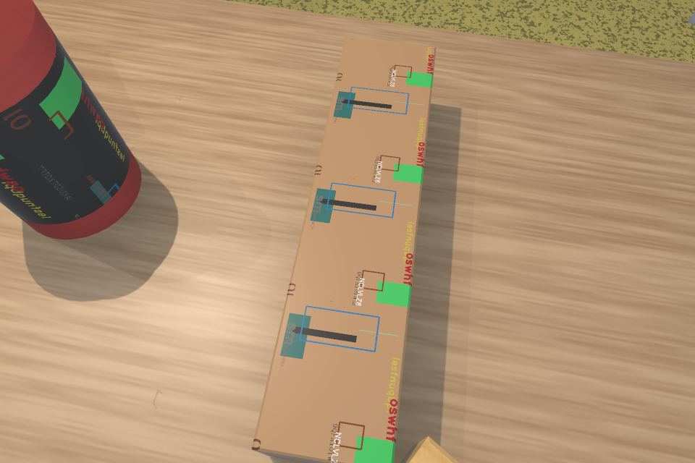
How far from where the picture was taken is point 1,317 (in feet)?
0.691

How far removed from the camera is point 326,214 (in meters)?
0.190

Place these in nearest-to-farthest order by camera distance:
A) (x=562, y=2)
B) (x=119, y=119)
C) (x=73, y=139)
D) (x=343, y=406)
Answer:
(x=343, y=406) → (x=73, y=139) → (x=119, y=119) → (x=562, y=2)

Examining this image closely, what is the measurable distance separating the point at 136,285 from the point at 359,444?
0.414 ft

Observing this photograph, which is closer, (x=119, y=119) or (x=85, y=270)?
(x=85, y=270)

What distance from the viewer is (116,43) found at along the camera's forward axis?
290 millimetres

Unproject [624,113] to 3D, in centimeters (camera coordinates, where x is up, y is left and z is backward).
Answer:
(6.4, -15.1, -26.3)

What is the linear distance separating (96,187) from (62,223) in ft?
0.081

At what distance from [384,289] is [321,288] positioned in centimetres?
2.3

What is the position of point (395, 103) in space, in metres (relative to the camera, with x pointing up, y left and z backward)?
(0.058, -0.022, -0.217)

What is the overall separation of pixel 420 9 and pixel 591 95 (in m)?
1.295

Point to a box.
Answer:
(353, 267)

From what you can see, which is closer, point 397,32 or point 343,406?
point 343,406

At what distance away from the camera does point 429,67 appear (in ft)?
0.744

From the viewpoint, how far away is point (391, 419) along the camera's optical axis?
155 mm

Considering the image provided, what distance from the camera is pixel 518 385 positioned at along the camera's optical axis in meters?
0.197

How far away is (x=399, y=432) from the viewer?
0.618 ft

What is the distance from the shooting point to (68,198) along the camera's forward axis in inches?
8.02
